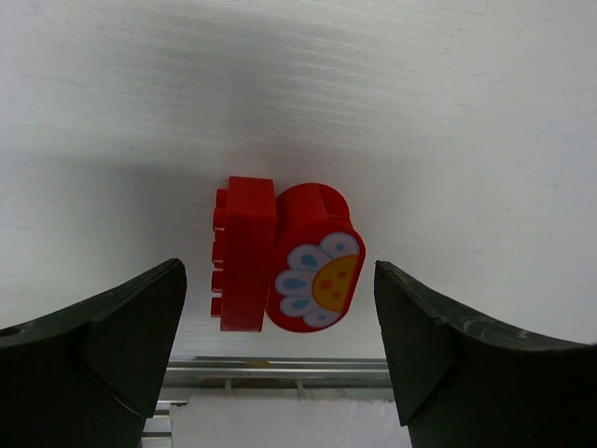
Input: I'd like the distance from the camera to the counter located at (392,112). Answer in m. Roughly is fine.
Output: In this image, the depth of the counter located at (392,112) is roughly 0.15 m.
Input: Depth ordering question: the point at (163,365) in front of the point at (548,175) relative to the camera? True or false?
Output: True
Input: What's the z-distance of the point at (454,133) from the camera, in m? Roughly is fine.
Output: The point at (454,133) has a depth from the camera of 0.16 m.
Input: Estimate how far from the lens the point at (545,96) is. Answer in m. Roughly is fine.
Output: From the lens, the point at (545,96) is about 0.15 m away.
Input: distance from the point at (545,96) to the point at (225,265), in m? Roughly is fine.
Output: In the real scene, the point at (545,96) and the point at (225,265) are separated by 0.15 m, point to point.
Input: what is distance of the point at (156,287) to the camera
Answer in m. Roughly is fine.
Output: The estimated depth of the point at (156,287) from the camera is 0.12 m.
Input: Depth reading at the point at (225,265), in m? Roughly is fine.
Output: Seen from the camera, the point at (225,265) lies at a depth of 0.15 m.
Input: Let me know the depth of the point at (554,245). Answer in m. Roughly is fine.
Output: From the viewpoint of this photo, the point at (554,245) is 0.20 m away.
